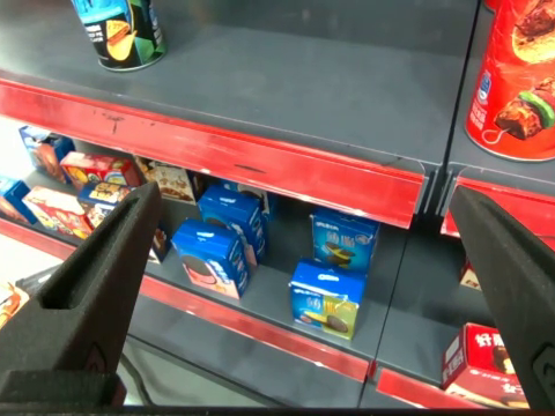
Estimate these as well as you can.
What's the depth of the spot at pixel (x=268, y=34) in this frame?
15.8 in.
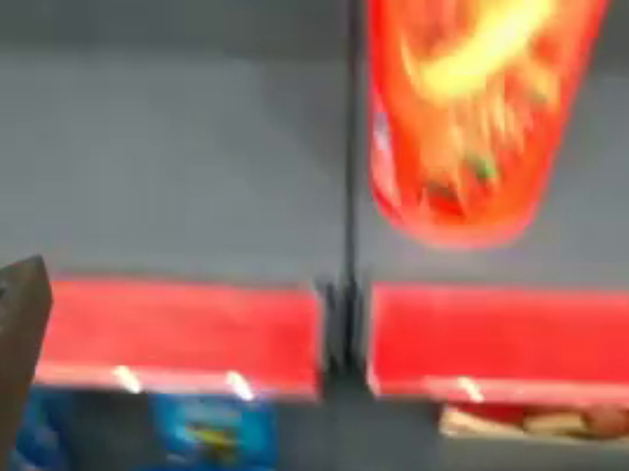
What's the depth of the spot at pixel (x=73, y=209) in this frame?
13.0 in.
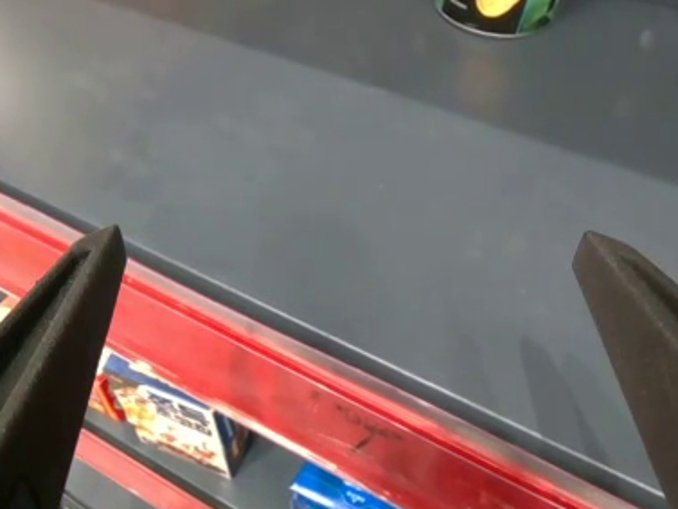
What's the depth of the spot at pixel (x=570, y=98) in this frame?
13.2 in.
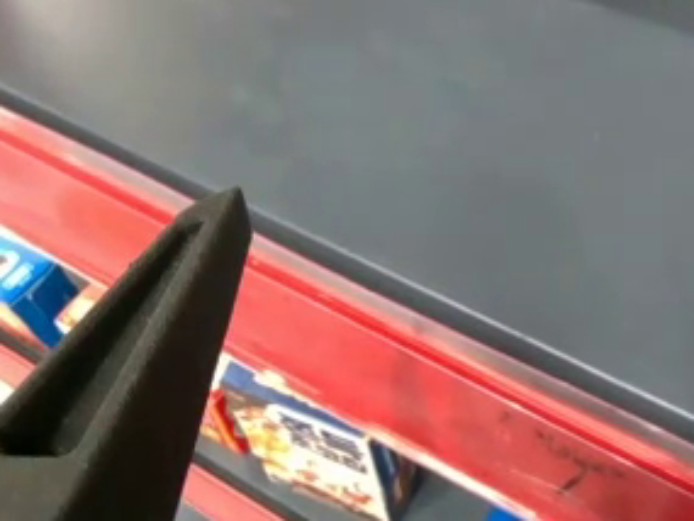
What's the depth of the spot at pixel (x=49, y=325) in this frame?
24.3 in.
